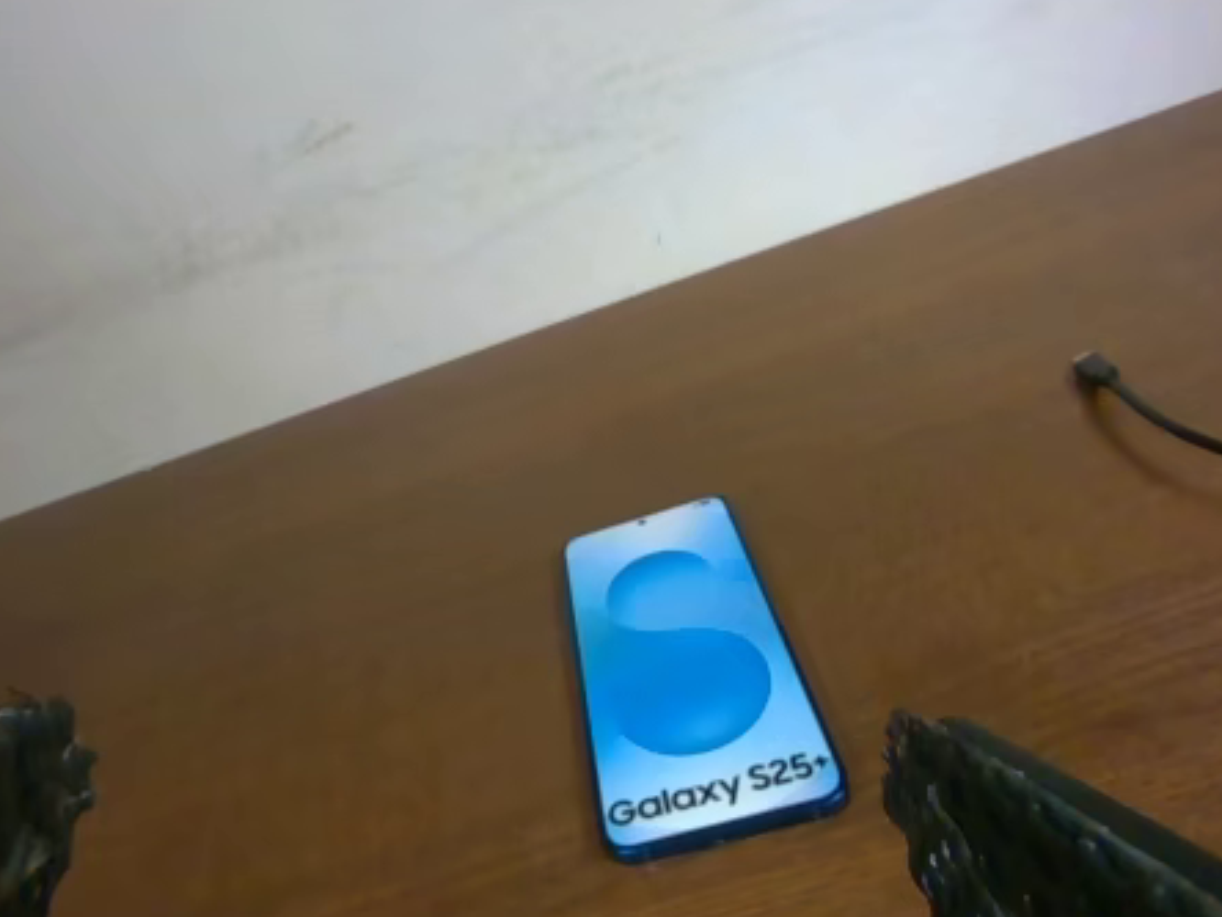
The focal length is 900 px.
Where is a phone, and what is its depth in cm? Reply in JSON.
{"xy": [714, 758], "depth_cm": 28.6}
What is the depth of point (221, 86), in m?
0.541
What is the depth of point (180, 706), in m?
0.407
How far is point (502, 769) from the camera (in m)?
0.316
